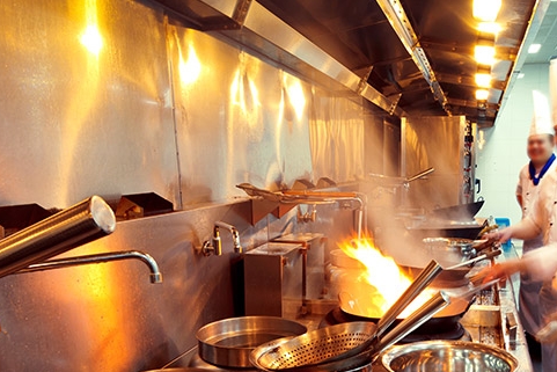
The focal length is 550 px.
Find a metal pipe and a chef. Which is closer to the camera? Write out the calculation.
Metal pipe: at (99, 260), depth ≈ 94.0 cm
Chef: at (529, 197), depth ≈ 306.7 cm
Comparison: 94.0 < 306.7
Closer to the camera: metal pipe
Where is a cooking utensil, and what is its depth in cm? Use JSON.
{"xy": [396, 308], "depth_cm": 123.6}
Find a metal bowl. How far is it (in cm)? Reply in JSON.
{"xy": [241, 338], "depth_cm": 145.3}
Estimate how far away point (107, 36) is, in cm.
130.6
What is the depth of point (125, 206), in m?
1.336
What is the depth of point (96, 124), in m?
1.277
